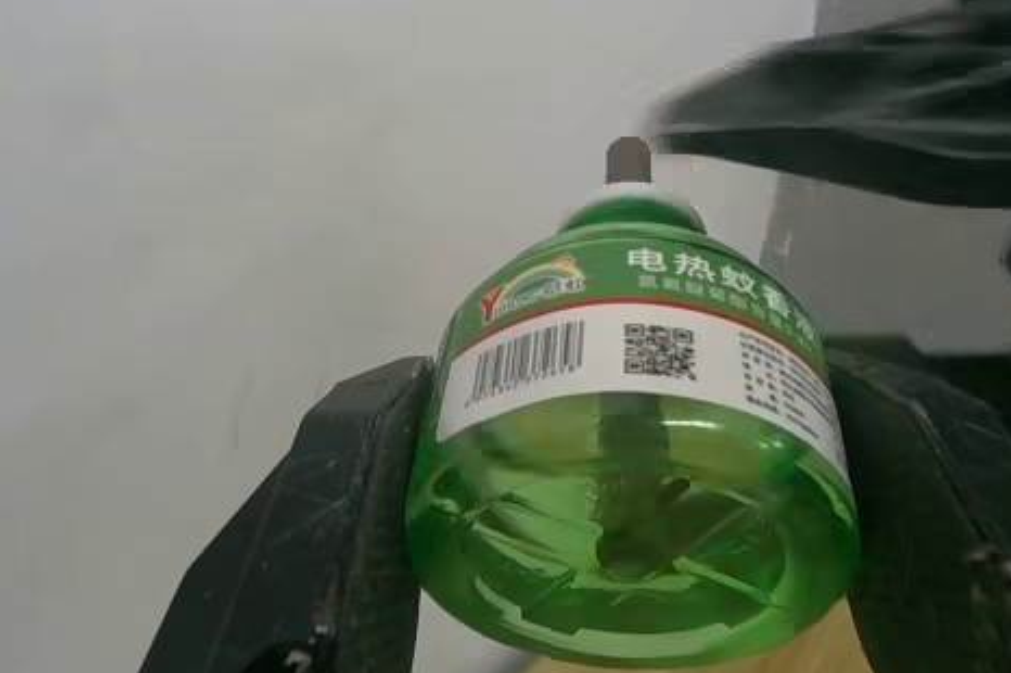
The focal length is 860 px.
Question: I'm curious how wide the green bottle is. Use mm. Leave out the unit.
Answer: 48

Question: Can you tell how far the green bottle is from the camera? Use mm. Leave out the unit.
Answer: 70

